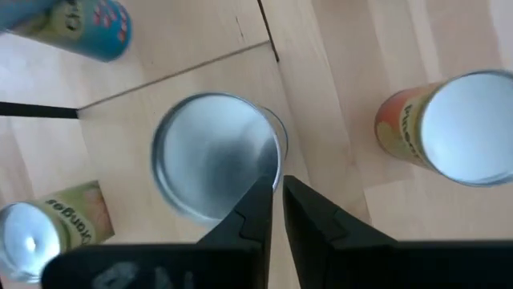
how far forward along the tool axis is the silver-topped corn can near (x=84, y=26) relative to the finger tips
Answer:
149 mm
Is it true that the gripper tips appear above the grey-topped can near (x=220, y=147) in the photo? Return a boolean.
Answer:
false
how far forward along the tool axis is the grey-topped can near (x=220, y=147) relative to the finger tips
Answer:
27 mm
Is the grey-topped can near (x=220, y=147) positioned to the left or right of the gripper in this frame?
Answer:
left
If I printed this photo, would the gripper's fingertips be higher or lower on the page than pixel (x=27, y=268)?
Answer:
higher
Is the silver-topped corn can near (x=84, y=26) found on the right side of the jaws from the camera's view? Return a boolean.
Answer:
false
